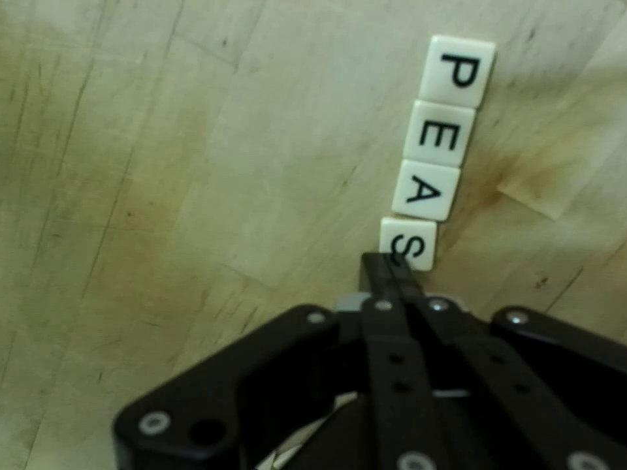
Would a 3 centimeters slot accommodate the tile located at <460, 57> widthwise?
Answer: yes
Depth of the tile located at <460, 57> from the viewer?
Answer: around 142 millimeters
